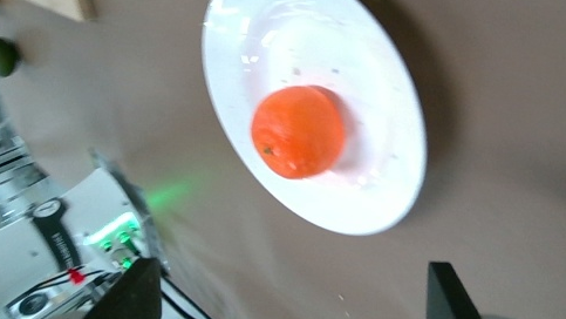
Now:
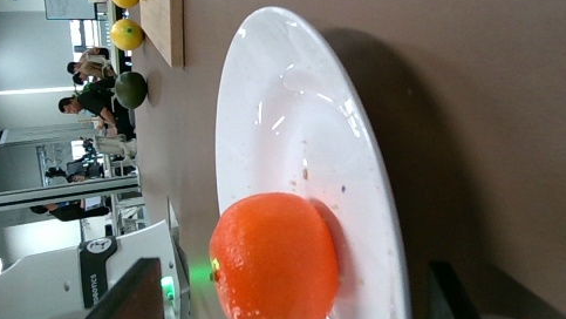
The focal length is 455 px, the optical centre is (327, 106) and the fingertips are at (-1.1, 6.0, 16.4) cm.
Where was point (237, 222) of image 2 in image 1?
[277, 110]
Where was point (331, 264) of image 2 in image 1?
[337, 120]
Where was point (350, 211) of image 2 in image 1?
[345, 83]
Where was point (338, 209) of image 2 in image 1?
[333, 85]
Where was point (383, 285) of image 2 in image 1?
[380, 118]
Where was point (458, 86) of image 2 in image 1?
out of view
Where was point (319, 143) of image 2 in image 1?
[306, 47]
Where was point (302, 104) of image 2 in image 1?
[286, 25]
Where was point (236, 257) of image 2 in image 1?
[285, 131]
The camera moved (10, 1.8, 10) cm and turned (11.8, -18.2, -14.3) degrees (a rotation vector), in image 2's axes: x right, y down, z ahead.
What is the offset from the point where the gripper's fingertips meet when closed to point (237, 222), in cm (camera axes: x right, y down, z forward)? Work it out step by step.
Same point in image 1: (277, 110)
Lens distortion: small
Corrected for the turn = (277, 110) rotated by (-11.8, 18.2, 14.3) degrees = (411, 211)
Parallax in x = 411 - 237 = 174 px
Pixels from centre = 411 - 327 = 84 px
Depth = (focal length × move right - pixels from centre × move ahead) / parallax = (455 × 10 - 84 × 10) / 174 = (4550 - 840) / 174 = 3710 / 174 = 21.3 cm
Right of the camera = (x - centre x) × depth / focal length = (237 - 327) × 21.3 / 455 = -4.2 cm
Down from the camera = (y - centre y) × depth / focal length = (222 - 106) × 21.3 / 455 = 5.4 cm
From the fingertips = (right, down, depth) - fingertips = (-4.2, 5.4, 21.3) - (-1.1, 6.0, 16.4) = (-3.1, -0.6, 4.9) cm
Between the fingers? no
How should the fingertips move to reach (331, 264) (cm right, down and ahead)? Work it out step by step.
Same point in image 1: (337, 120)
Lens distortion: small
Corrected for the turn = (337, 120) rotated by (-11.8, 18.2, 14.3) degrees = (473, 241)
Parallax in x = 473 - 331 = 142 px
Pixels from centre = 473 - 327 = 146 px
Depth = (focal length × move right - pixels from centre × move ahead) / parallax = (455 × 10 - 146 × 10) / 142 = (4550 - 1460) / 142 = 3090 / 142 = 21.8 cm
Right of the camera = (x - centre x) × depth / focal length = (331 - 327) × 21.8 / 455 = 0.2 cm
Down from the camera = (y - centre y) × depth / focal length = (264 - 106) × 21.8 / 455 = 7.6 cm
From the fingertips = (right, down, depth) - fingertips = (0.2, 7.6, 21.8) - (-1.1, 6.0, 16.4) = (1.3, 1.6, 5.4) cm
Between the fingers? no
